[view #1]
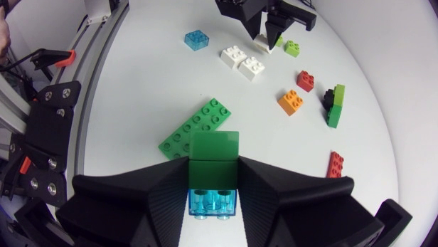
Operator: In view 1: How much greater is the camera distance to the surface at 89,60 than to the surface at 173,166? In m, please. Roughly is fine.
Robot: 0.09m.
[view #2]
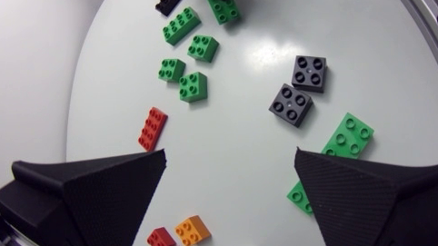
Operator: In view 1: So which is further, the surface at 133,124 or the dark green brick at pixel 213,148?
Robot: The surface at 133,124.
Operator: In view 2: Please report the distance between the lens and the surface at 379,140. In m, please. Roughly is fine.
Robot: 0.15m.
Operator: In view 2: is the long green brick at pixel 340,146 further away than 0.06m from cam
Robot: Yes.
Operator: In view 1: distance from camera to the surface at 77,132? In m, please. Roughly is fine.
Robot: 0.14m.
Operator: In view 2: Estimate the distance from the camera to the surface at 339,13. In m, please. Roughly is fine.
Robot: 0.18m.
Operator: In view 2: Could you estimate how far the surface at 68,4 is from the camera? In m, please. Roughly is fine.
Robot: 0.61m.
